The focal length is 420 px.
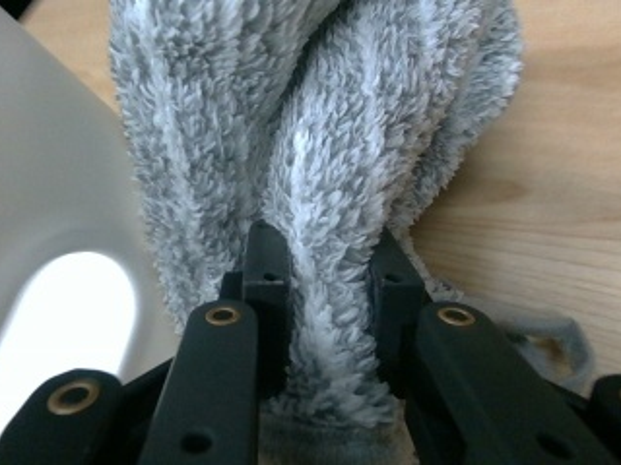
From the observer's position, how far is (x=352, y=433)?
0.08m

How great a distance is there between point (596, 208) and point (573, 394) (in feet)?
0.34

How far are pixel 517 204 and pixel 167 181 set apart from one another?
0.13m

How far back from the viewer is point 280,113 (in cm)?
8.8

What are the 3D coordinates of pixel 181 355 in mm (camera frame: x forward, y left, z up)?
(62, 19, -18)

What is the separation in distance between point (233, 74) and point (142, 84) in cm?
1.8

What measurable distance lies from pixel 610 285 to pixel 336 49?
11.5 cm

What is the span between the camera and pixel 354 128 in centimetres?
8.3

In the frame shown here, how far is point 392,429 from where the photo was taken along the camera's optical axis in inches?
3.23

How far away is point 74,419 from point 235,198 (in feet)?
0.17

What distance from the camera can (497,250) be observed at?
0.15 meters

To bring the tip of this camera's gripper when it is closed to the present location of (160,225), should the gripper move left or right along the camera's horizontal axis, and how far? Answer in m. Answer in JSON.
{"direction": "left", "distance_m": 0.032}

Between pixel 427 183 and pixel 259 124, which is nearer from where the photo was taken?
pixel 259 124

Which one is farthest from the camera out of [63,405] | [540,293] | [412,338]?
[540,293]

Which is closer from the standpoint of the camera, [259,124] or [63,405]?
[63,405]

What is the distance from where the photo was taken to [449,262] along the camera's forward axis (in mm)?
159

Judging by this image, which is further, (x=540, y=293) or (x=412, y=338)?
(x=540, y=293)

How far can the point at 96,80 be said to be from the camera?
0.34m

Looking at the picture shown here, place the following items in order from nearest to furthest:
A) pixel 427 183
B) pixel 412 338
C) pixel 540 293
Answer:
pixel 412 338, pixel 427 183, pixel 540 293

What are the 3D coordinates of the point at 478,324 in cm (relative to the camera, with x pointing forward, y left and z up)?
(7.3, -2.8, -1.5)

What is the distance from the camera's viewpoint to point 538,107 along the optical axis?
17.4 centimetres

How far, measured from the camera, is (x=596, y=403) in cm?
6.1

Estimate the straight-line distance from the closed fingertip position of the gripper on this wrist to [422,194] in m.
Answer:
0.04

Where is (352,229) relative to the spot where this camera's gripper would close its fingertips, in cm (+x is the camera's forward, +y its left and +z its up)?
(-2.8, -0.9, 0.7)

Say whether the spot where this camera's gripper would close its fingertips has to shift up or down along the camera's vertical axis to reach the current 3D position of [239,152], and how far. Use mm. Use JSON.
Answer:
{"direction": "up", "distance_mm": 23}

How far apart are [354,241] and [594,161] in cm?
11.8

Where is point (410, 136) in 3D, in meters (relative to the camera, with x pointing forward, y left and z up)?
(0.085, -0.019, 0.019)
